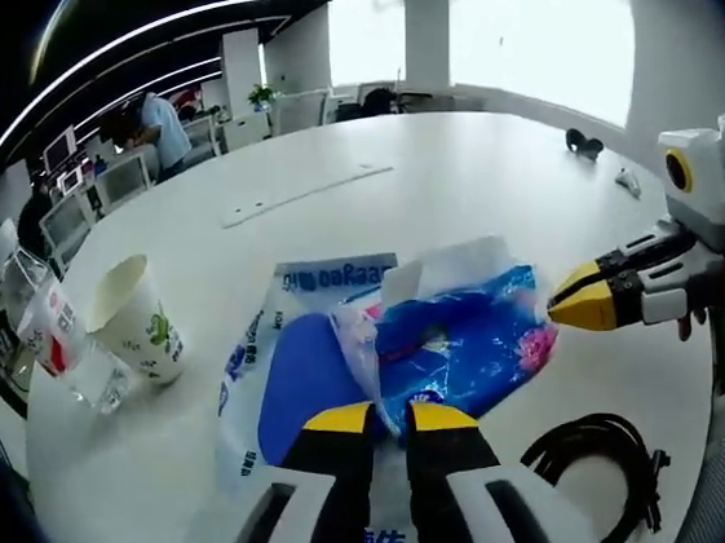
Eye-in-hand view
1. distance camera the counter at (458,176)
41.6 centimeters
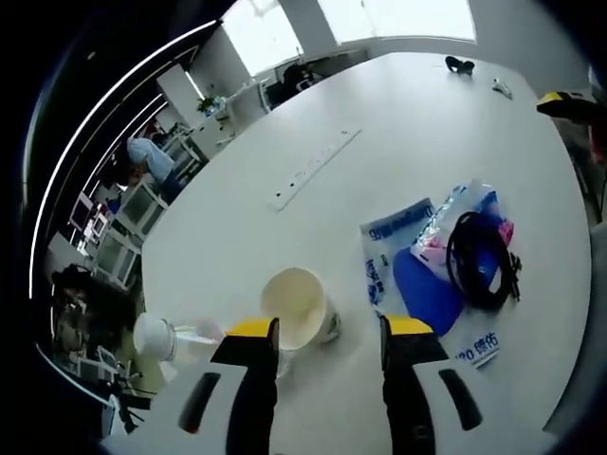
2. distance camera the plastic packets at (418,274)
20.5 centimeters
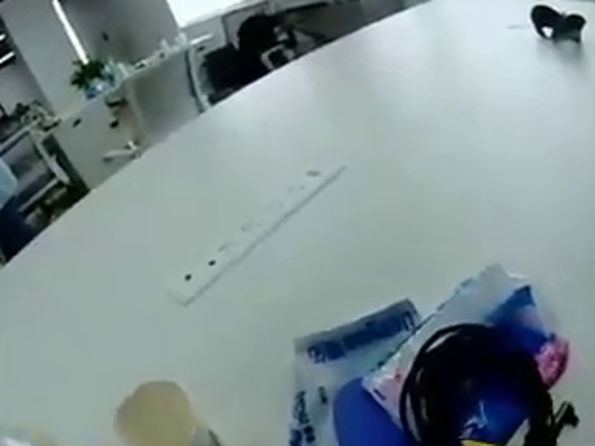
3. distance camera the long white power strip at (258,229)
51.1 centimeters
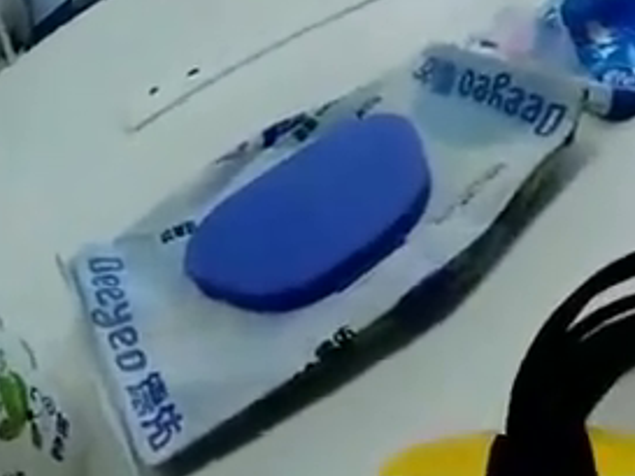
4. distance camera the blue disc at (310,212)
18.9 centimeters
